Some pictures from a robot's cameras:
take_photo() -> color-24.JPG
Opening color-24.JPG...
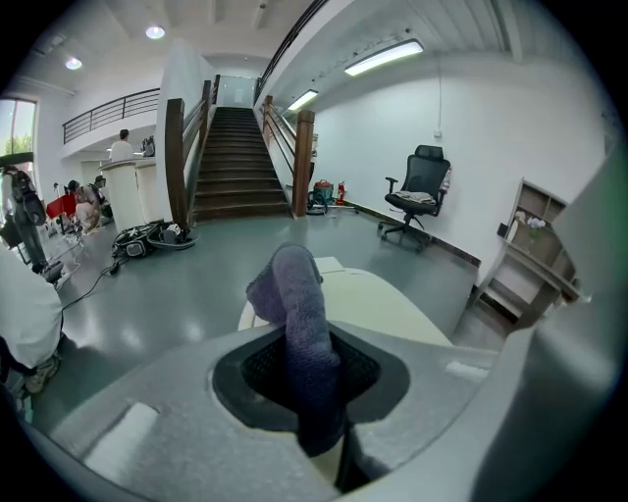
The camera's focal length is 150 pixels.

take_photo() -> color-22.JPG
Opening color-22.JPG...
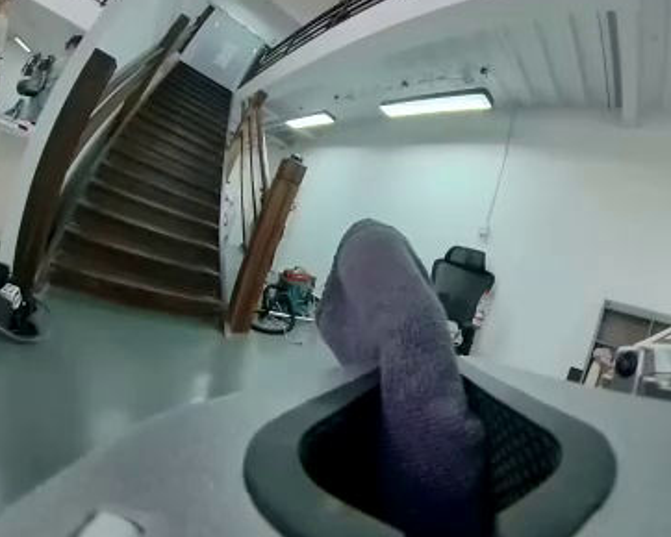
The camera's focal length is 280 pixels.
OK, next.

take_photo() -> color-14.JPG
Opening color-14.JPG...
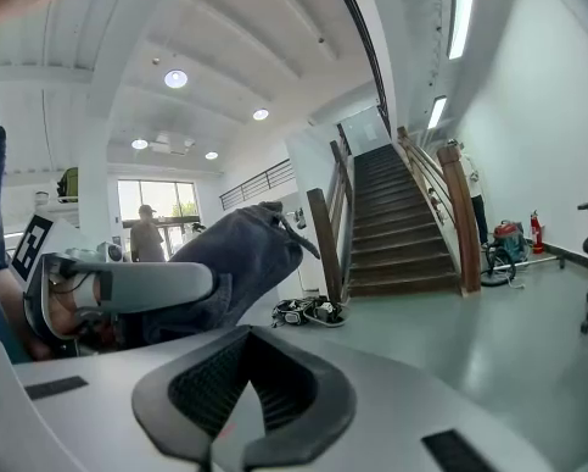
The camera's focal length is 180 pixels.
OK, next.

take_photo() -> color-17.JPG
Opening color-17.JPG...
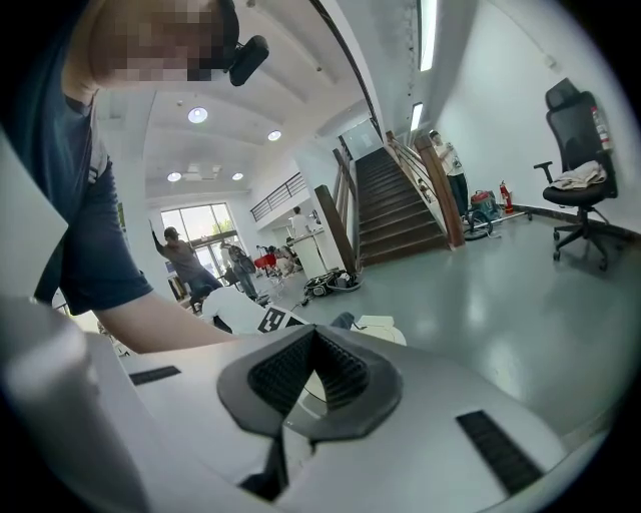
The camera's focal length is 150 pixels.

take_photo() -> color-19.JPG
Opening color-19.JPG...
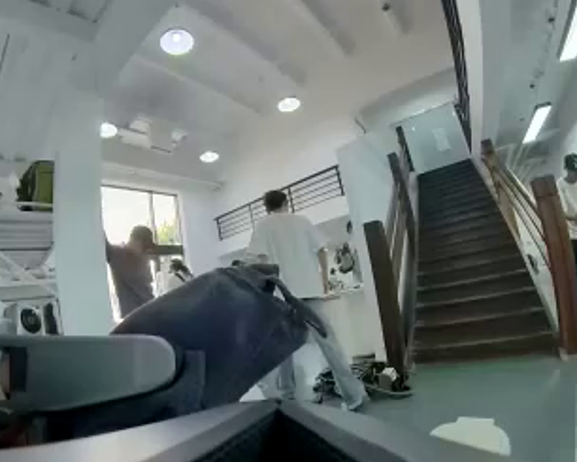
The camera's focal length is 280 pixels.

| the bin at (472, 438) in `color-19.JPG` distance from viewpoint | 0.55 meters |
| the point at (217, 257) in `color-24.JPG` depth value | 0.90 meters |
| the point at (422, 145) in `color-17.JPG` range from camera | 1.25 meters |
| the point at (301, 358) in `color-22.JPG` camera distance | 2.05 meters |
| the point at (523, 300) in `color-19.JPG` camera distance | 2.06 meters |
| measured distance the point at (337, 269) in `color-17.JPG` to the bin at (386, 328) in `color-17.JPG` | 2.15 meters |
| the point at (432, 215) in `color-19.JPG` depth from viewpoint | 4.13 meters |
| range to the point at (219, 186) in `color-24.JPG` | 1.68 meters |
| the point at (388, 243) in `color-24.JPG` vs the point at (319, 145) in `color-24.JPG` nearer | the point at (388, 243) in `color-24.JPG` |
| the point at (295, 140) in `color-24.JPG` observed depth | 1.53 meters |
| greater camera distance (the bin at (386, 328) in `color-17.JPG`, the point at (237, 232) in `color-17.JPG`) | the point at (237, 232) in `color-17.JPG` |
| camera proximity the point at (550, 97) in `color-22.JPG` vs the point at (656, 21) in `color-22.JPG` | the point at (656, 21) in `color-22.JPG` |
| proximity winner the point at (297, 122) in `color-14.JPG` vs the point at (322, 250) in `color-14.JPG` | the point at (322, 250) in `color-14.JPG` |
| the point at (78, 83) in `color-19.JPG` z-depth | 1.57 meters |
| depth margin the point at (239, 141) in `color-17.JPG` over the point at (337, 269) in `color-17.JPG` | 2.44 meters |
